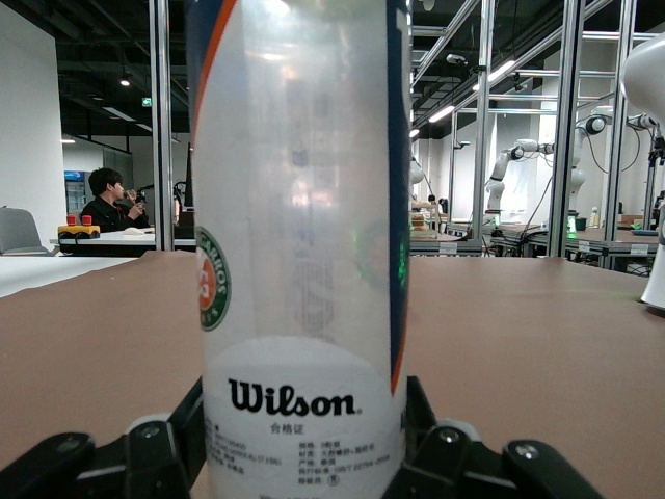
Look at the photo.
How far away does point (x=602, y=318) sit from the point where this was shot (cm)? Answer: 53.8 cm
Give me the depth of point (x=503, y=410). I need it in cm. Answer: 28.5 cm
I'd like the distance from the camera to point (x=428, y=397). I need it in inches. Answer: 11.9 in
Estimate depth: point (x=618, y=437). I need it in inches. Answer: 9.9 in
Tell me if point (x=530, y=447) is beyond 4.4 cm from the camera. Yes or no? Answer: yes
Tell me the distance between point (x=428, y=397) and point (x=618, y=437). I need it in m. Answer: 0.120 m
